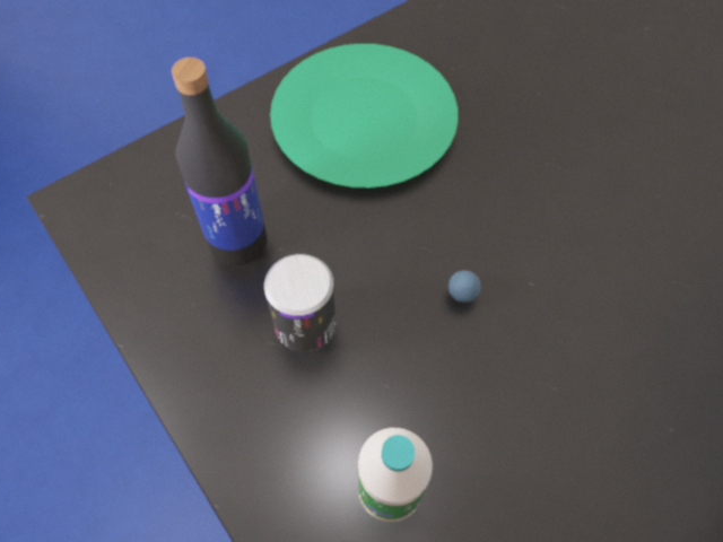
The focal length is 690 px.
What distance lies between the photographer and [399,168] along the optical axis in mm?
932

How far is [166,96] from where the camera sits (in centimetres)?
187.8

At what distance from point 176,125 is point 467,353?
52.2 centimetres

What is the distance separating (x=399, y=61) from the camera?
102.7cm

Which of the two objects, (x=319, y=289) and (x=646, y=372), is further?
(x=646, y=372)

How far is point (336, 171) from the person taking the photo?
92.9cm

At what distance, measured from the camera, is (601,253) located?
2.903ft

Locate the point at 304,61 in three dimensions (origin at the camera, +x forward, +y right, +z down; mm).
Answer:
(1022, -85, -312)

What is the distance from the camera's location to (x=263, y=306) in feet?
2.77

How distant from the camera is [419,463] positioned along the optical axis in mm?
626

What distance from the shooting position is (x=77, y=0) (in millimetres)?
2059

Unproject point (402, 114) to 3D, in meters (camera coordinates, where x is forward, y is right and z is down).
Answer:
(0.989, 0.059, -0.225)

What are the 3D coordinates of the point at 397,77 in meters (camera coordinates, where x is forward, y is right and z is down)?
(1.019, 0.053, -0.287)

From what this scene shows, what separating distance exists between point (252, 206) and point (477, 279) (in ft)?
0.92

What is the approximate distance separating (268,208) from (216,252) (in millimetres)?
102

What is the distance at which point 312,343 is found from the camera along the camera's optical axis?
0.80 m

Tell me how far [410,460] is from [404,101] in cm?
57.7

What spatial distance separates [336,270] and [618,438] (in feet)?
1.26

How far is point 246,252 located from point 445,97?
375 mm
